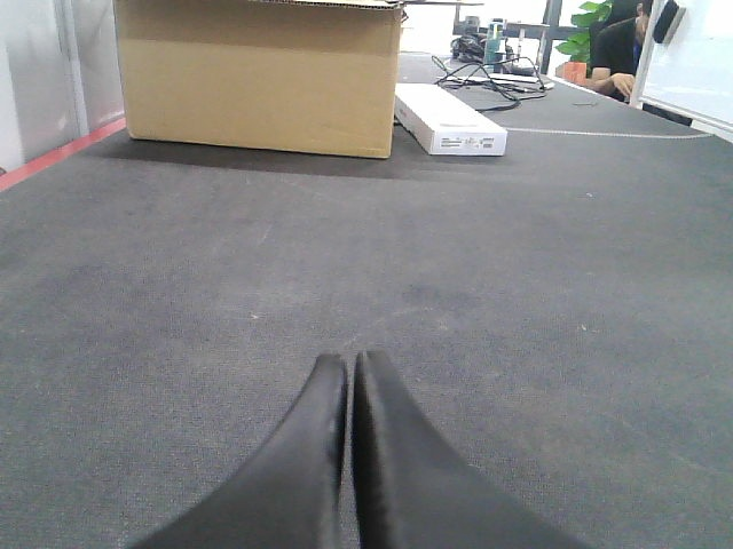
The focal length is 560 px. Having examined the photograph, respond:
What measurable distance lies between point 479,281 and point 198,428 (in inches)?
12.34

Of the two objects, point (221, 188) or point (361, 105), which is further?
point (361, 105)

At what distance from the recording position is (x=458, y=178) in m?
0.892

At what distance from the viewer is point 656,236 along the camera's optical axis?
70.5 cm

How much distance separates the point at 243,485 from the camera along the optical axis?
7.1cm

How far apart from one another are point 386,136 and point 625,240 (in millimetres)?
431

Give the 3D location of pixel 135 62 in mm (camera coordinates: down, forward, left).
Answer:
(-306, 936, 355)

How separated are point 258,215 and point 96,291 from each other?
0.237m

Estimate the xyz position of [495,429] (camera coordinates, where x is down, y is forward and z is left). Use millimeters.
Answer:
(116, 364, -91)

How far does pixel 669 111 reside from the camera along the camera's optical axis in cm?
155.9

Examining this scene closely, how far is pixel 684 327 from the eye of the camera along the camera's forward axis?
1.630 feet

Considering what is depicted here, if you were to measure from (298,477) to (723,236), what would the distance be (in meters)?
0.801

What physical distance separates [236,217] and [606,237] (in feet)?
1.474

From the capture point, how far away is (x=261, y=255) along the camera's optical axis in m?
0.589

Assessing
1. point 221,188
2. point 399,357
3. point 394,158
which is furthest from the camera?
point 394,158

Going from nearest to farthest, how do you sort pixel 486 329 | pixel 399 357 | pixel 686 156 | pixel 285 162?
pixel 399 357
pixel 486 329
pixel 285 162
pixel 686 156

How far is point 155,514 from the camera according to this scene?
0.294m

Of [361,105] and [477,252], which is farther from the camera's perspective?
[361,105]

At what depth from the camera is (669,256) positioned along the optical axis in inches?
25.30

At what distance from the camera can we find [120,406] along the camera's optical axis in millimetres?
367

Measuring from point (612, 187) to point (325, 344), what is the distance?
2.125 ft

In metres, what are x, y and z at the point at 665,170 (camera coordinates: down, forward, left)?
(-0.137, 1.006, -0.553)

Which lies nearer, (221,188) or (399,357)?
(399,357)
